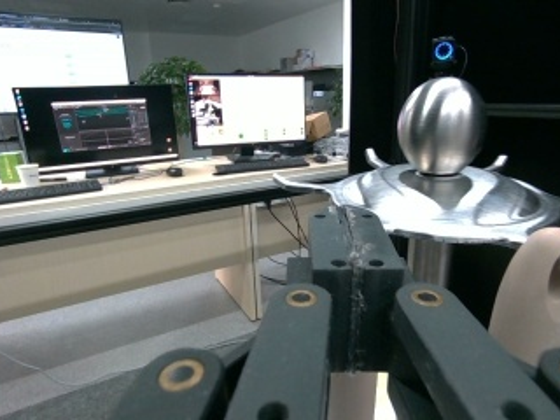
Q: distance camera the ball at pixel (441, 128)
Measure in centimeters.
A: 13.5 cm
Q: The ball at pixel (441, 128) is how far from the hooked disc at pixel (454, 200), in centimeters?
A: 2.7 cm
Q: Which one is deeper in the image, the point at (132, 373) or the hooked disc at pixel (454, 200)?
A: the point at (132, 373)
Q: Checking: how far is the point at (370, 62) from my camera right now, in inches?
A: 51.7 in
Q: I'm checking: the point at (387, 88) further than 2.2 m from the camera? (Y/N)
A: N
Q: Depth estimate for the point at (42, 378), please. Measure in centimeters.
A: 158.2 cm
